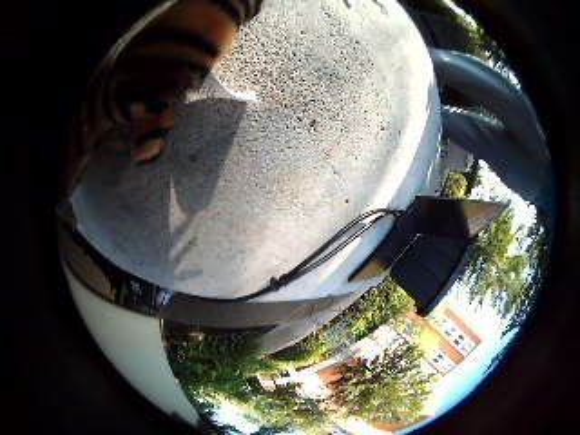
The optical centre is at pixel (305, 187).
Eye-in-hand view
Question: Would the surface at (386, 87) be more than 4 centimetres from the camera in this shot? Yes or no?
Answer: Yes.

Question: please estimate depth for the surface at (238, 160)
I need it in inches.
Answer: The depth is 2.9 inches.

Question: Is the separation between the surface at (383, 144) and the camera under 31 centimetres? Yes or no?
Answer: Yes.

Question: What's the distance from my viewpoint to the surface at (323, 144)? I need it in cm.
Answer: Close to 9.3 centimetres.

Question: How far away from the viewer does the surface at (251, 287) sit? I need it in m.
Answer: The surface at (251, 287) sits about 0.135 metres away.

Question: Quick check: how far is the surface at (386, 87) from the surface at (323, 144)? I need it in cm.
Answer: Approximately 9.9 centimetres.

